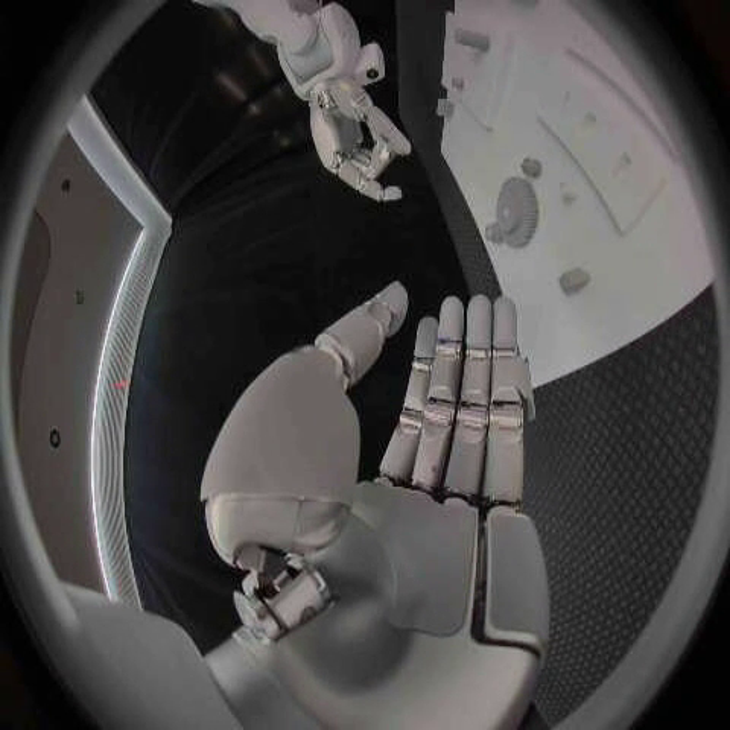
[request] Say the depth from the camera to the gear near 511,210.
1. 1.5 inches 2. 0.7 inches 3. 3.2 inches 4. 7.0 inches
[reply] 4
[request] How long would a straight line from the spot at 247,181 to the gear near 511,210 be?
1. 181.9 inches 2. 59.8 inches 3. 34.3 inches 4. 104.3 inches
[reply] 2
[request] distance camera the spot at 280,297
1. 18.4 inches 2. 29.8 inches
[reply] 2
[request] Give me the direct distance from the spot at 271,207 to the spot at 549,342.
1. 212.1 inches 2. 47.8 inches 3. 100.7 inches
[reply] 2
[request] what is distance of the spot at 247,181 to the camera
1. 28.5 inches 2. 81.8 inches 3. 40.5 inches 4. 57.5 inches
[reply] 3
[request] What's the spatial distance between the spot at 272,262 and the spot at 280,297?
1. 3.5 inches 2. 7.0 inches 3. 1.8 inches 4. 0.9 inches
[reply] 2
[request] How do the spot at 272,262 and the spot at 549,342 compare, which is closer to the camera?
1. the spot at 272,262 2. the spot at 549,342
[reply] 2
